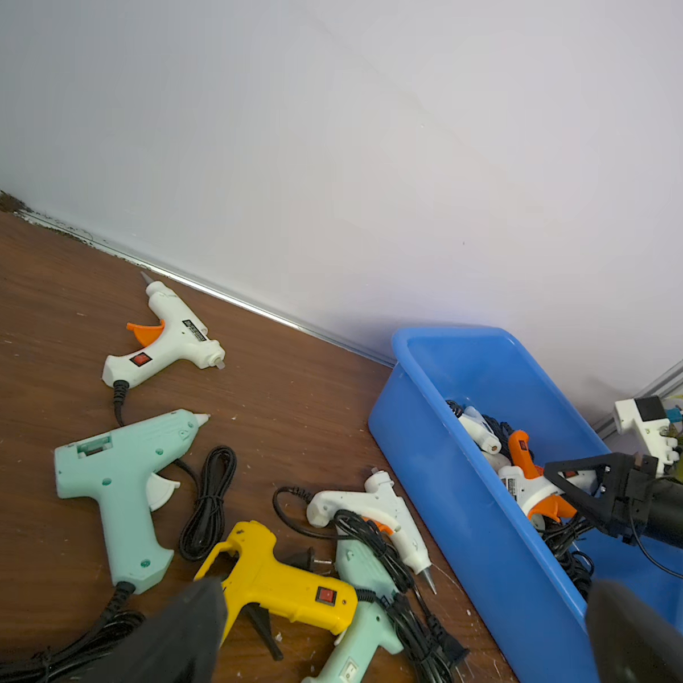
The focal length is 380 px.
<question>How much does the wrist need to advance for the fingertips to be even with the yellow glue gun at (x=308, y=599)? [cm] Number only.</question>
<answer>11.9</answer>
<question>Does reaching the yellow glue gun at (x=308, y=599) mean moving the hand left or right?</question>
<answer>left</answer>
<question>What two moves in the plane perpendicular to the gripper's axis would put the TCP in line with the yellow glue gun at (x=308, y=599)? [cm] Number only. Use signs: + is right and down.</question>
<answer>-6.6, 18.2</answer>
